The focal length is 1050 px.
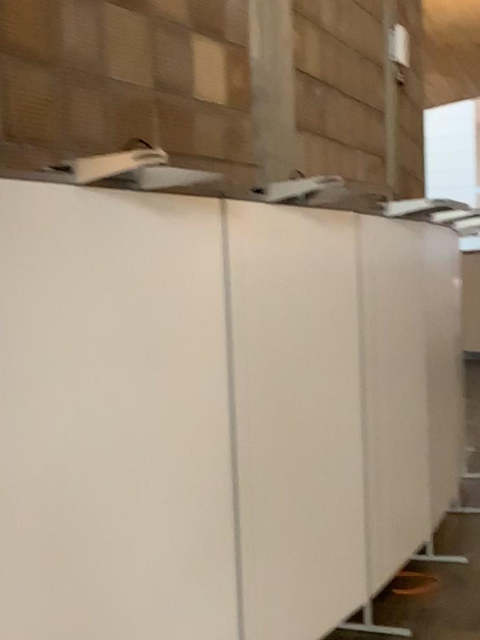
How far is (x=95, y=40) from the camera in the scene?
3510mm

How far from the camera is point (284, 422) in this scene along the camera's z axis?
13.5 feet

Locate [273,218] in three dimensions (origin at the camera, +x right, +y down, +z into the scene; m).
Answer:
(0.13, -0.38, 4.05)

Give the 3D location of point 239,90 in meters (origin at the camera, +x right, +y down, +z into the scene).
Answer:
(0.00, -0.93, 4.30)

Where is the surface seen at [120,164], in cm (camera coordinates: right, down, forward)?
(-35, -45, 310)

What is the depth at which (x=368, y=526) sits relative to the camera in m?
4.92

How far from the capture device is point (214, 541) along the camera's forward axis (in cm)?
364

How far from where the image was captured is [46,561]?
2.89m

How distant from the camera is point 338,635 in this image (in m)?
4.64

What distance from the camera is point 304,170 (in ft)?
15.8

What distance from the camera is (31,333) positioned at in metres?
2.85

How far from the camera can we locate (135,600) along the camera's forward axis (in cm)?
323
